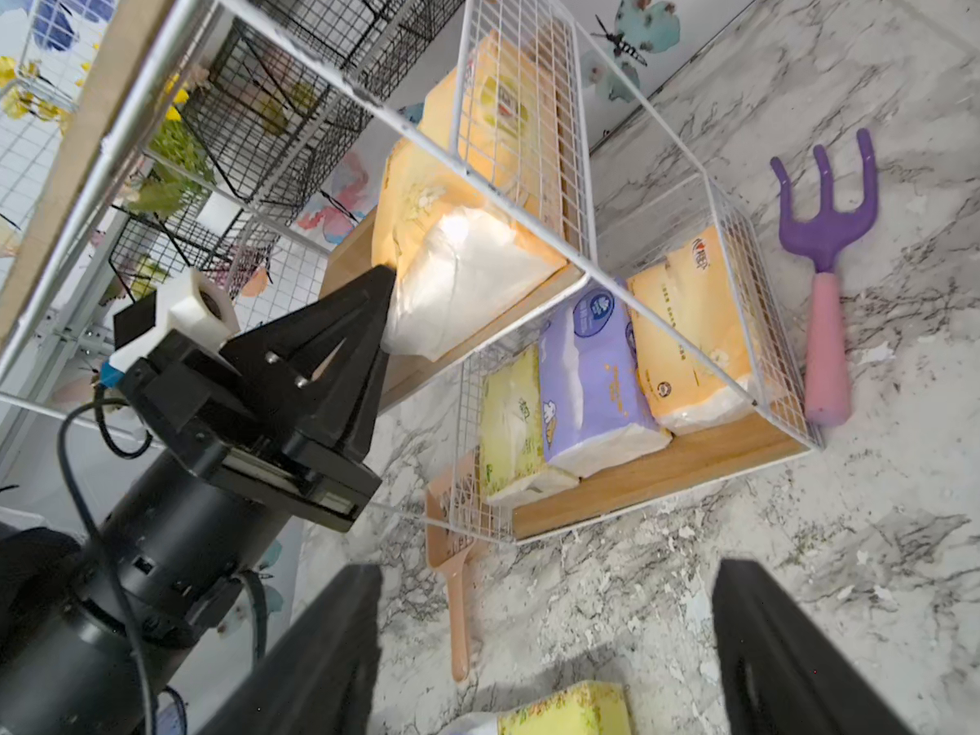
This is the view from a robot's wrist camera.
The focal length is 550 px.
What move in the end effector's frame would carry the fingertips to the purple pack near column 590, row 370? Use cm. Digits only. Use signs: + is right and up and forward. (4.4, -16.7, 30.8)
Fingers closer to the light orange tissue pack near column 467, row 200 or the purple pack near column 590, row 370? light orange tissue pack
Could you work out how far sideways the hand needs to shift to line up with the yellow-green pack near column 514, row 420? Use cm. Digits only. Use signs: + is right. -2.1
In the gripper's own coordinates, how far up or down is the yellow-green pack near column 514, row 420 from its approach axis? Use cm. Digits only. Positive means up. -24.2
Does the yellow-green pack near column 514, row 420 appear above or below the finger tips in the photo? Above
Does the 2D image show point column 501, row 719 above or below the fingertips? Below
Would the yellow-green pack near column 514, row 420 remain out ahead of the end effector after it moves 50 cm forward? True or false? False
